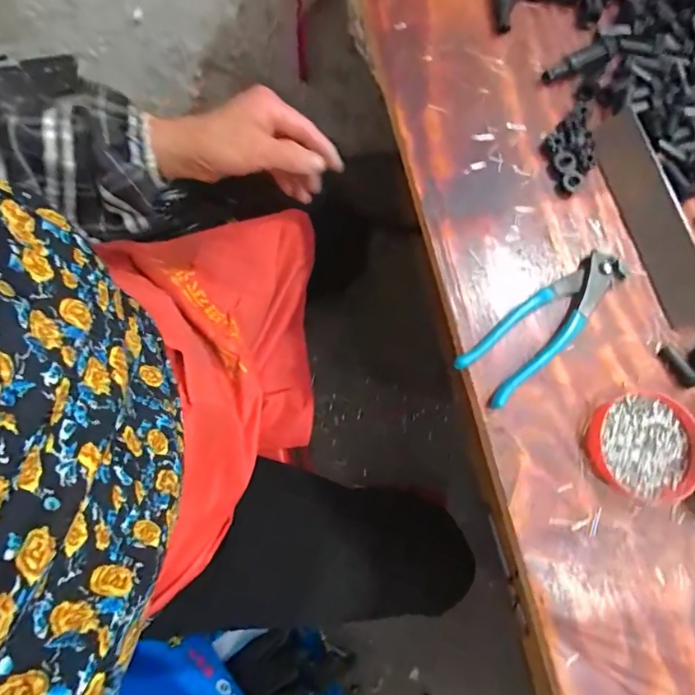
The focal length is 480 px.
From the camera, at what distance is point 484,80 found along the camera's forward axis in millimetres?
442

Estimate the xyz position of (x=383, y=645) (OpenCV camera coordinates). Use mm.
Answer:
(81, 671, 1069)

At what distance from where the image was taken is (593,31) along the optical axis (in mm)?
460

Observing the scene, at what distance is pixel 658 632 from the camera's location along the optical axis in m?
0.342

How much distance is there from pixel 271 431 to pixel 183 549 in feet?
0.769

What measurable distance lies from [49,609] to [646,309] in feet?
1.464

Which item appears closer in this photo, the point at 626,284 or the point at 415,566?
the point at 626,284

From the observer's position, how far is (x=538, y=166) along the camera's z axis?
423mm

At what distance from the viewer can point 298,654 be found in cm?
89.9

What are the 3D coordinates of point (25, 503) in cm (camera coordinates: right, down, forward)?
(-13.7, 6.7, 20.2)

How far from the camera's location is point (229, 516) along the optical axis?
45.9 cm

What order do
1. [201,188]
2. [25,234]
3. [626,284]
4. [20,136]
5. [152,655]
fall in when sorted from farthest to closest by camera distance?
[201,188], [152,655], [626,284], [20,136], [25,234]

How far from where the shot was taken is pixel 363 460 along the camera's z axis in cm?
116.9

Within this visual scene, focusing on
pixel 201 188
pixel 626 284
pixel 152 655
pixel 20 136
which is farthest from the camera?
pixel 201 188

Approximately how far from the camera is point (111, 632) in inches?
7.76

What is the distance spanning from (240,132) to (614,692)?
0.496 m

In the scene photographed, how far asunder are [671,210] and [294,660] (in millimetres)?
927

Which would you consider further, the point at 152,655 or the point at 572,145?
the point at 152,655

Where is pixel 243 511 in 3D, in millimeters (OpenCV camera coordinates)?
(-124, 194, 563)

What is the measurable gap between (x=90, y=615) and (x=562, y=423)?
0.327 meters

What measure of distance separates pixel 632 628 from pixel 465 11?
551mm

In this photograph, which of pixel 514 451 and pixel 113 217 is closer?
pixel 514 451

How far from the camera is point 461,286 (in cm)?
39.1
